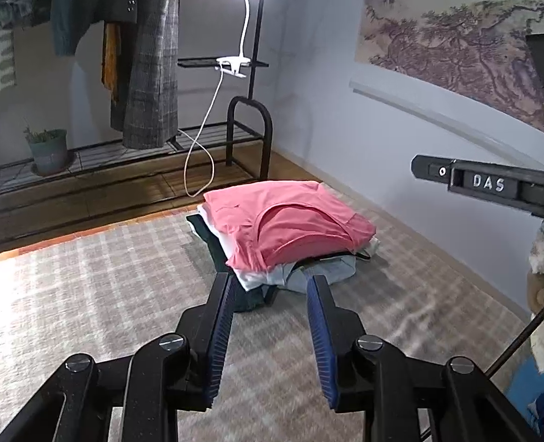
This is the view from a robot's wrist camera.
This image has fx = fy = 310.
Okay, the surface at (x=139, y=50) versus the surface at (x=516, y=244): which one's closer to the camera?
surface at (x=139, y=50)

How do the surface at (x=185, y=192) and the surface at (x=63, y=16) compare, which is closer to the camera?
surface at (x=63, y=16)

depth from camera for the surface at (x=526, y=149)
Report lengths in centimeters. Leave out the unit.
70.2

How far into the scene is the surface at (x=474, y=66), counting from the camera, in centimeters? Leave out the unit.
75.6

